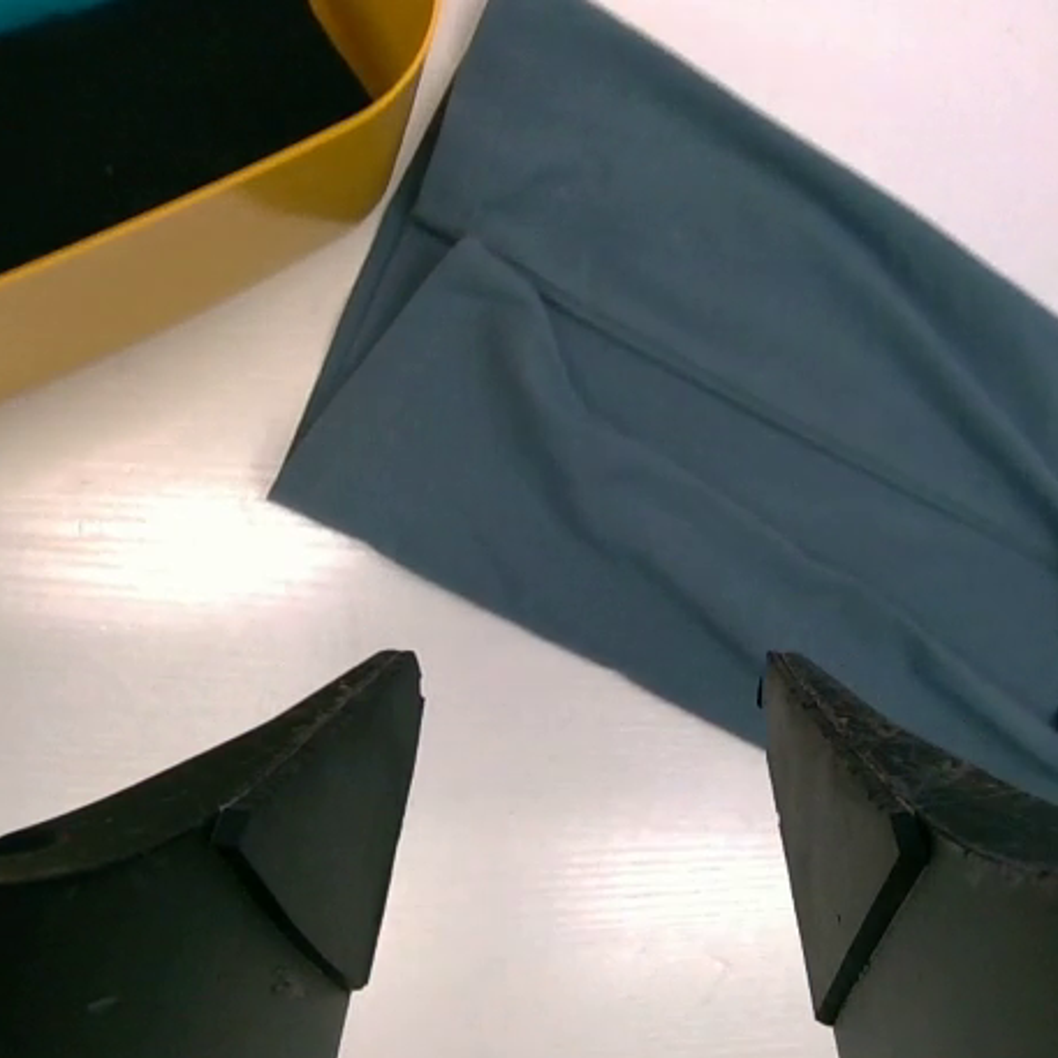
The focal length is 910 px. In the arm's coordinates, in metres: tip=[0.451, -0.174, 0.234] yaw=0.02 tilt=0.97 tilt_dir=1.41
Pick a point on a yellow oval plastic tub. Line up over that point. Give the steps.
Yellow oval plastic tub: pixel (45, 318)
Where the gripper would land: (470, 639)
Error right in the image ~ -0.126 m
Error up in the image ~ 0.093 m
Image right, in the arm's axes = (cos(yaw), sin(yaw)) = (cos(0.02), sin(0.02)) = (1.000, 0.020)
Image up, in the arm's axes = (-sin(yaw), cos(yaw)) = (-0.020, 1.000)
Move = error right * image right + error up * image up = -0.126 * (1.000, 0.020) + 0.093 * (-0.020, 1.000) = (-0.128, 0.090) m
Goal = tip + move = (0.451, -0.174) + (-0.128, 0.090) = (0.323, -0.084) m
Distance to move = sqrt((-0.128)**2 + 0.090**2) = 0.156 m
Already lined up (within 0.02 m)? 0.156 >= 0.02, so no
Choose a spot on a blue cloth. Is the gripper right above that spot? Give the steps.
Blue cloth: pixel (660, 387)
Where the gripper would land: (470, 639)
Error right in the image ~ 0.078 m
Error up in the image ~ 0.103 m
Image right, in the arm's axes = (cos(yaw), sin(yaw)) = (cos(0.02), sin(0.02)) = (1.000, 0.020)
Image up, in the arm's axes = (-sin(yaw), cos(yaw)) = (-0.020, 1.000)
Move = error right * image right + error up * image up = 0.078 * (1.000, 0.020) + 0.103 * (-0.020, 1.000) = (0.076, 0.105) m
Goal = tip + move = (0.451, -0.174) + (0.076, 0.105) = (0.527, -0.069) m
Distance to move = sqrt(0.076**2 + 0.105**2) = 0.130 m
Lined up (within 0.02 m)? 0.130 >= 0.02, so no
